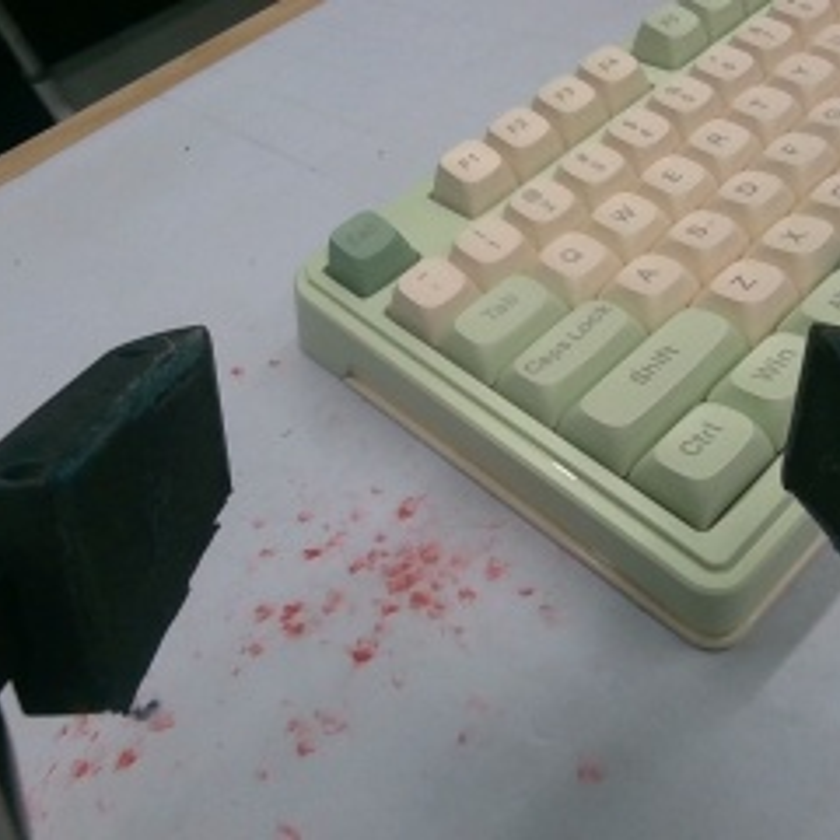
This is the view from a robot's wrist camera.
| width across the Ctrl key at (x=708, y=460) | 2.3 cm |
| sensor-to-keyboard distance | 18.9 cm |
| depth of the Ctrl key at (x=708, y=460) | 13.8 cm |
